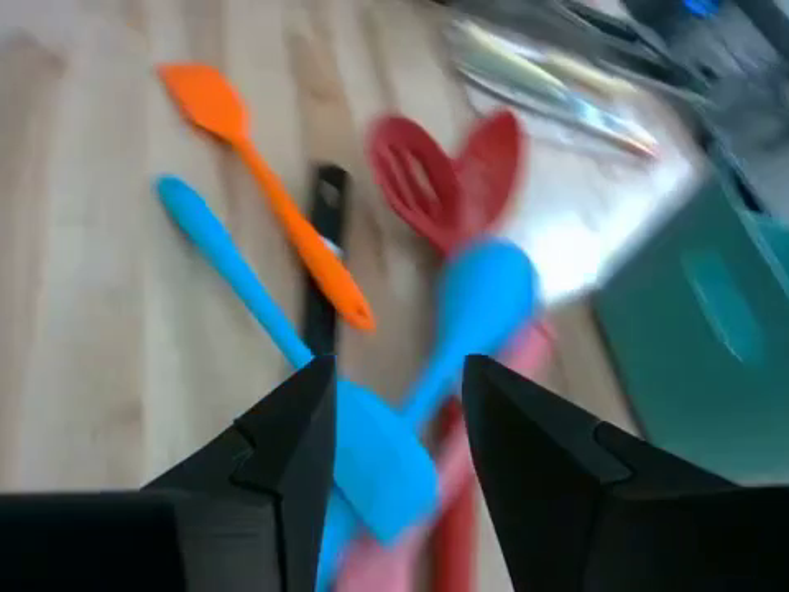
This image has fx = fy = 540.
**Viewing this photo the right way up, on which side of the red slotted spatula at (410, 178) does the orange spatula at (262, 178) appear: left or right?**
left

**A crop window is centered on the red slotted spatula at (410, 178). To re-center it on the orange spatula at (262, 178), which way should it slide, right or left?**
left

